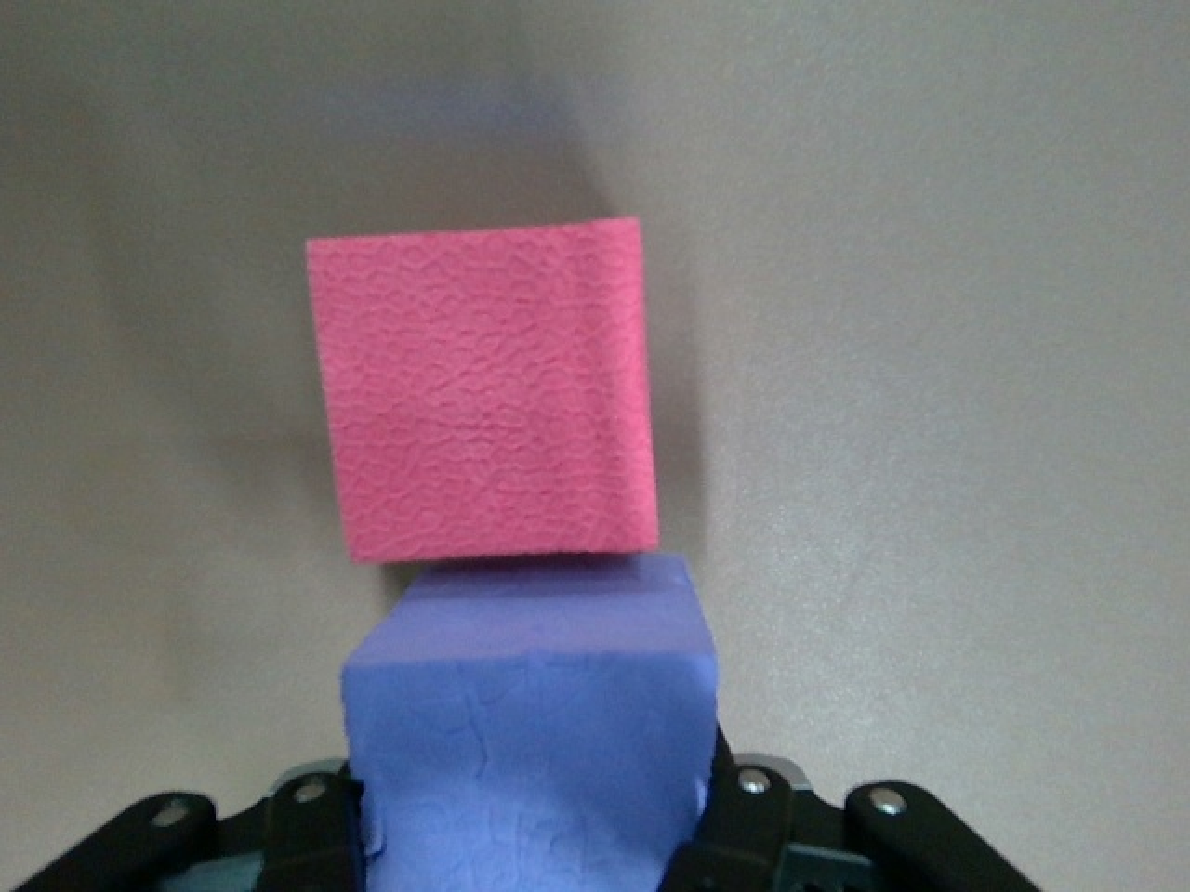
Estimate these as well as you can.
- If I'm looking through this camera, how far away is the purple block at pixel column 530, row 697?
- 11.4 cm
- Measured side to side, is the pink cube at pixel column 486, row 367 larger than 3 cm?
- Yes
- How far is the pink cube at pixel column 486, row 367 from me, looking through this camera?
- 13.0 cm
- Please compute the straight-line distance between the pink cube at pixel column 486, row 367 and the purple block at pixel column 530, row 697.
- 5.7 cm
